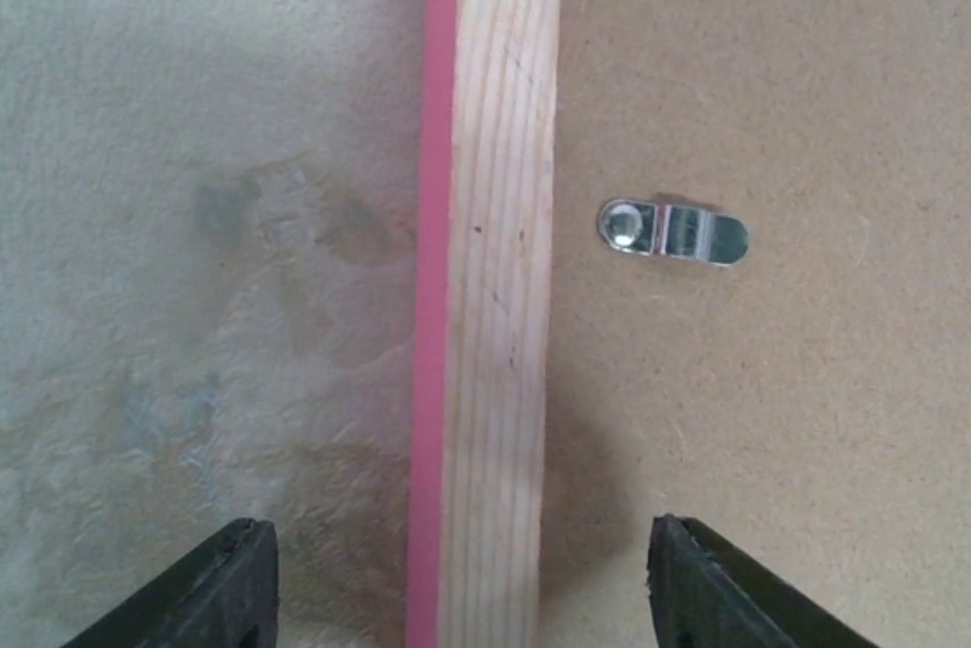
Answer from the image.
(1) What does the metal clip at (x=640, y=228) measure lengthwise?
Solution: 2.4cm
